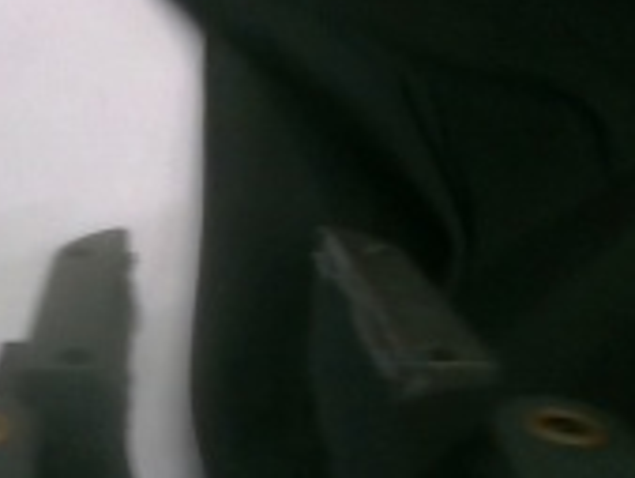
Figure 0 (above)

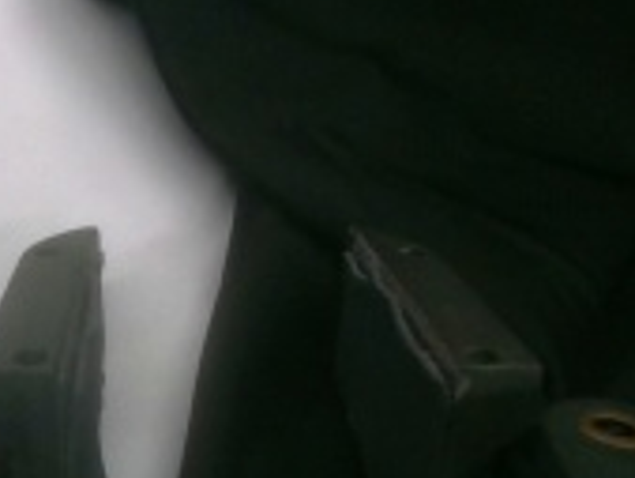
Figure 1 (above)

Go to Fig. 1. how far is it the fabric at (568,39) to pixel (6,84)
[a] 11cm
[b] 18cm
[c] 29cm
[a]

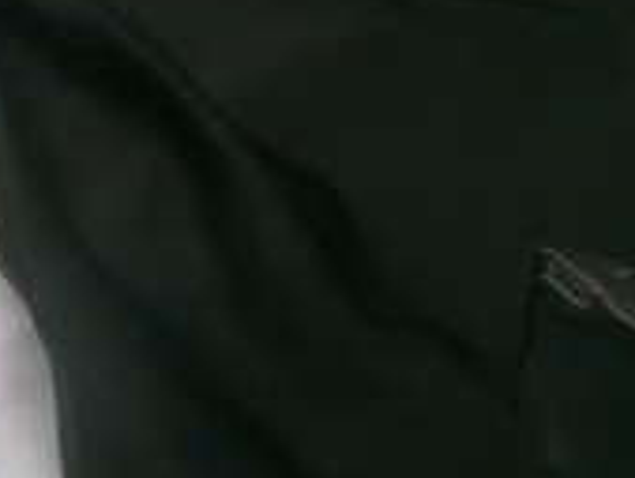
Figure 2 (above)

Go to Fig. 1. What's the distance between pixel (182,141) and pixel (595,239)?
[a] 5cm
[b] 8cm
[b]

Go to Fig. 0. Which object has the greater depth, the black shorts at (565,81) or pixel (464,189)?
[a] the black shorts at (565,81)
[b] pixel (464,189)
[a]

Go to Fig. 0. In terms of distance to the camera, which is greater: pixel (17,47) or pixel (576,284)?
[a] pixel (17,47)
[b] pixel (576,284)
[b]

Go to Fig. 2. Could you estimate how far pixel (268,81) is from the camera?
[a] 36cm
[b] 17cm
[b]

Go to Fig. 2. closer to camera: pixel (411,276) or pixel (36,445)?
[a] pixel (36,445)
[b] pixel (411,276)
[a]

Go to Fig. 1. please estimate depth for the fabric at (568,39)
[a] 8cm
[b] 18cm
[b]

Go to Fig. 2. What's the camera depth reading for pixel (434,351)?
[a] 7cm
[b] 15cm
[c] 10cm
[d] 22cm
[b]

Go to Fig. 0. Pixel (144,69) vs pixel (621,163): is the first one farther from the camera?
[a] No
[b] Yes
[a]

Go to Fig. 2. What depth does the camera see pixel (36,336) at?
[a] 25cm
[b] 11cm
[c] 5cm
[b]

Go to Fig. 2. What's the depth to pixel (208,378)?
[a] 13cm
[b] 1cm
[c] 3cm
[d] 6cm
[a]

